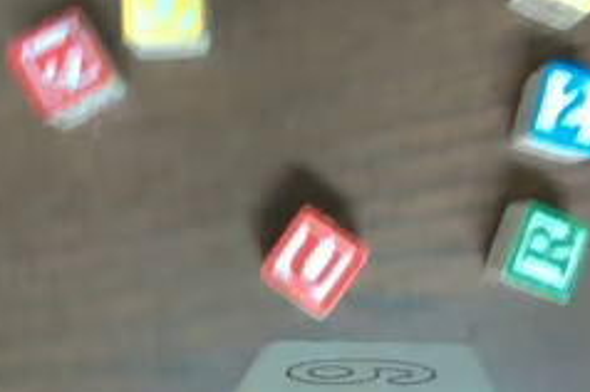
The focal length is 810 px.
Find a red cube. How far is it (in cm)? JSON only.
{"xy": [321, 256], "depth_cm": 30.1}
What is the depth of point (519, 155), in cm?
33.8
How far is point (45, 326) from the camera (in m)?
0.323
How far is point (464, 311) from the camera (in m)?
0.335
